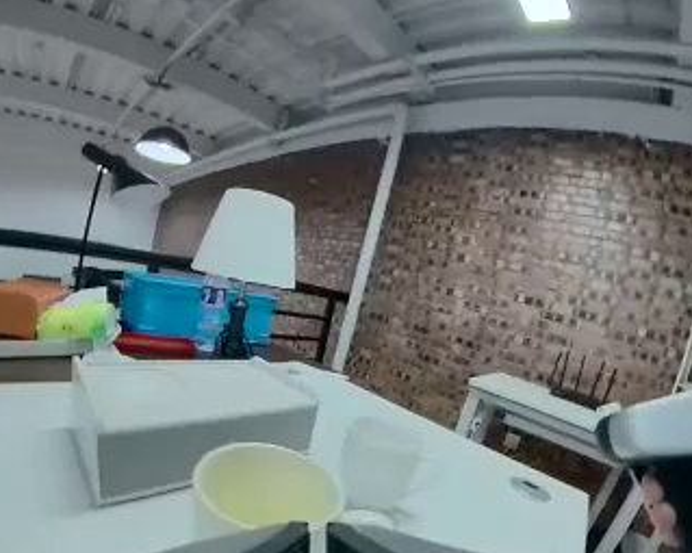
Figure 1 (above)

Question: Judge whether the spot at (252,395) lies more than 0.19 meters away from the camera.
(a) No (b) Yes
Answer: (b)

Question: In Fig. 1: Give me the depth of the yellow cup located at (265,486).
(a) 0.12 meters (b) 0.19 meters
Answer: (b)

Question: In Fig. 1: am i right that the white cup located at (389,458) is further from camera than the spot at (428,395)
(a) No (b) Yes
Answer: (a)

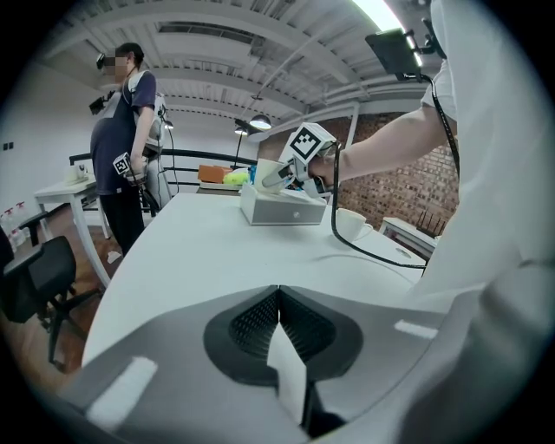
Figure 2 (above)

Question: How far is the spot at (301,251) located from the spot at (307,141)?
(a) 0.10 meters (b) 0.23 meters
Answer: (b)

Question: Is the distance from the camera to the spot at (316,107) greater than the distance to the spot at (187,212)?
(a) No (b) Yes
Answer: (b)

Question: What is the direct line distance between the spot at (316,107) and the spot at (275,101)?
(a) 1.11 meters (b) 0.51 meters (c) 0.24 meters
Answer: (a)

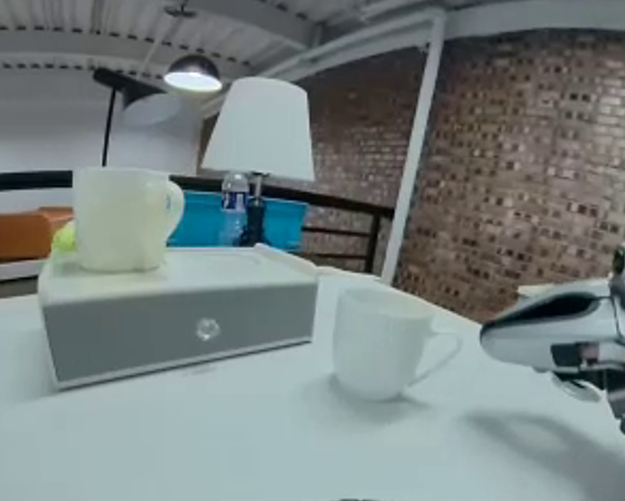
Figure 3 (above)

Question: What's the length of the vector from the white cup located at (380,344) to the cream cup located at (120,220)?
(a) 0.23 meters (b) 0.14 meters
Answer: (a)

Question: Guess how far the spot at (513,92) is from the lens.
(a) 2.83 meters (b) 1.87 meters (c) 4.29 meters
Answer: (b)

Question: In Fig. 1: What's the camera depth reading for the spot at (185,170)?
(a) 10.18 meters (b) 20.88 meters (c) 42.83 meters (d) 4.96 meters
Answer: (d)

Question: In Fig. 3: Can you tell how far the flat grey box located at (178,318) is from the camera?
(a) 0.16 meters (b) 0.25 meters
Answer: (b)

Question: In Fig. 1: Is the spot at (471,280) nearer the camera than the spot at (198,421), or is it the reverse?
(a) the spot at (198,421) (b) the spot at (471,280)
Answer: (a)

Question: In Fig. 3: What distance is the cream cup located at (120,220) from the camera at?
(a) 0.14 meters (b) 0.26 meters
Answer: (b)

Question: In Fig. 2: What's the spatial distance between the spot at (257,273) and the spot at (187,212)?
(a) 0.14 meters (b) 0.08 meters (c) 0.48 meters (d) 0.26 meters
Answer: (d)

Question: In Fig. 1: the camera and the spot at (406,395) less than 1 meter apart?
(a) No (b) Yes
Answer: (a)

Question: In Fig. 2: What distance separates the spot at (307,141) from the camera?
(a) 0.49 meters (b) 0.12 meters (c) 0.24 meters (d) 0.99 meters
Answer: (c)

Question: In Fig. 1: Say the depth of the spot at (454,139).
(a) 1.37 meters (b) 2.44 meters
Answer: (b)

